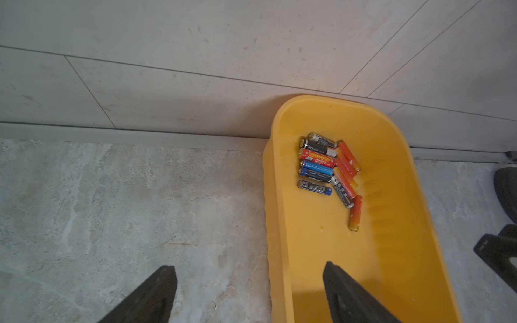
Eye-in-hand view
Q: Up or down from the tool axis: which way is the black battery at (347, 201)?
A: down
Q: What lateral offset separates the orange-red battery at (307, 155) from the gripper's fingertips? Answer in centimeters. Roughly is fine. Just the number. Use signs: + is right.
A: +7
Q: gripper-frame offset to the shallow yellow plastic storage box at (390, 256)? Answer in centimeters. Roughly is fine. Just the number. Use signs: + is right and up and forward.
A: (+17, -10, +9)
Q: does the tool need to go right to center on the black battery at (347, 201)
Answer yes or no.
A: yes
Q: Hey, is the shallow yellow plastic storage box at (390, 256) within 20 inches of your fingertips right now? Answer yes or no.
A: yes
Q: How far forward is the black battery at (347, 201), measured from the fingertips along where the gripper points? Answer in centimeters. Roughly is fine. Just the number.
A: 12
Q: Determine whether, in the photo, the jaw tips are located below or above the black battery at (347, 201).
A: below
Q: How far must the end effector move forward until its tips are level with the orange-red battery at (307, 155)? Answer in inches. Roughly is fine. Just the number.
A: 6
